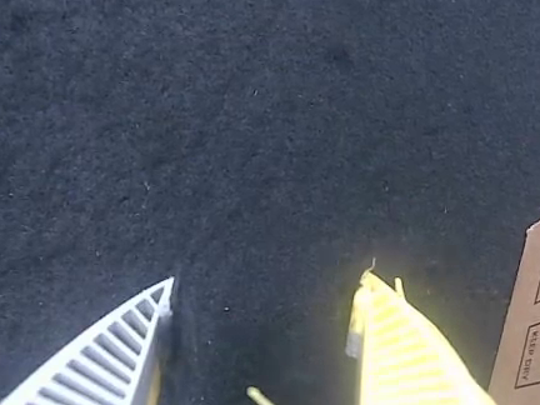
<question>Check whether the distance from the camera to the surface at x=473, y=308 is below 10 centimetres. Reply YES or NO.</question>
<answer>NO</answer>
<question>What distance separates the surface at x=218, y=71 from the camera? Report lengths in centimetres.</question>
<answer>23.0 centimetres</answer>
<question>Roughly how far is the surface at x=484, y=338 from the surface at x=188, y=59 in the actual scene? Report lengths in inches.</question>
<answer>6.1 inches</answer>
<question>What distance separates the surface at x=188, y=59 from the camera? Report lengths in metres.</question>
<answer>0.228 metres</answer>
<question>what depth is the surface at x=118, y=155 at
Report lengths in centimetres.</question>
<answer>20.2 centimetres</answer>
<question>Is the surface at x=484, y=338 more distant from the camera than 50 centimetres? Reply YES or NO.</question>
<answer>NO</answer>
